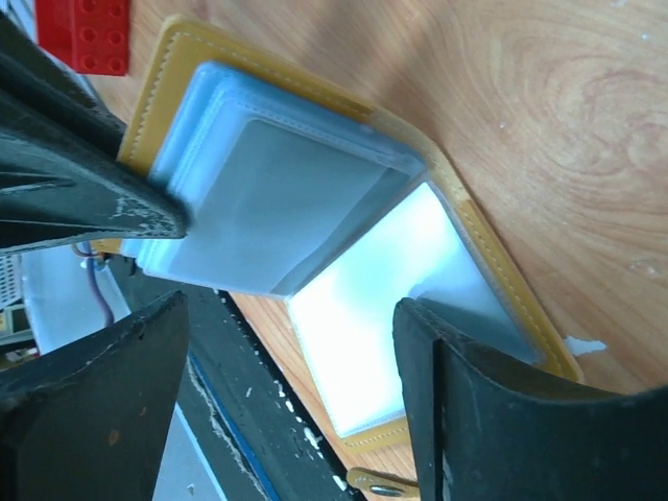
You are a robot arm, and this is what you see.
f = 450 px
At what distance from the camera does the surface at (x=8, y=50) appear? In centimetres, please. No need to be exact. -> 12
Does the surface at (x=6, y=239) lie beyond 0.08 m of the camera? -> Yes.
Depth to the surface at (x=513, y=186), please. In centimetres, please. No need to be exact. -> 12
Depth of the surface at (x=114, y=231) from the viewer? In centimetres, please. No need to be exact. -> 14
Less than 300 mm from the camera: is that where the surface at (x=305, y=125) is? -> Yes.
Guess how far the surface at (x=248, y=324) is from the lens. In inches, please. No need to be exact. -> 9
